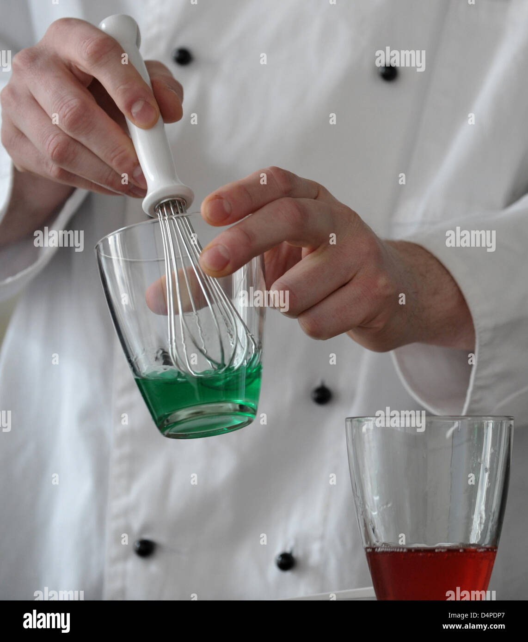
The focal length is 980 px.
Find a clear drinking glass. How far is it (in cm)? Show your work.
Pixel: (151, 334)
Endpoints: (128, 226), (226, 432)
Span in the image = √((226 − 128)² + (432 − 226)²) = 228 px
True span ≈ 12.3 cm
Distance from the camera = focal length × true span / span in the image = 980 × 12.3 / 228 = 52.9 cm
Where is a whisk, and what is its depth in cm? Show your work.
Pixel: (184, 248)
Endpoints: (117, 17), (217, 372)
Span in the image = √((217 − 117)² + (372 − 17)²) = 369 px
True span ≈ 20.3 cm
Distance from the camera = focal length × true span / span in the image = 980 × 20.3 / 369 = 53.9 cm
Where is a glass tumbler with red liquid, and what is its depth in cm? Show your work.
Pixel: (430, 501)
Endpoints: (428, 416), (432, 599)
Span in the image = √((432 − 428)² + (599 − 416)²) = 183 px
True span ≈ 9.2 cm
Distance from the camera = focal length × true span / span in the image = 980 × 9.2 / 183 = 49.3 cm
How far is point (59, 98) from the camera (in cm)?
62.1
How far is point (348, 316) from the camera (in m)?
0.598
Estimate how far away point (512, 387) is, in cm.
71.0
